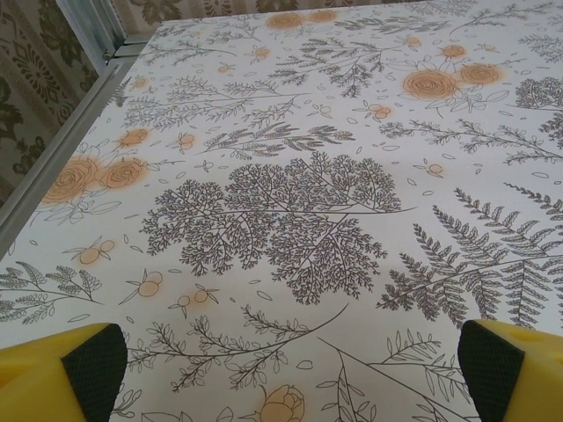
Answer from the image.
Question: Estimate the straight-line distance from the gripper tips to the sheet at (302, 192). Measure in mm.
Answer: That's about 130 mm.

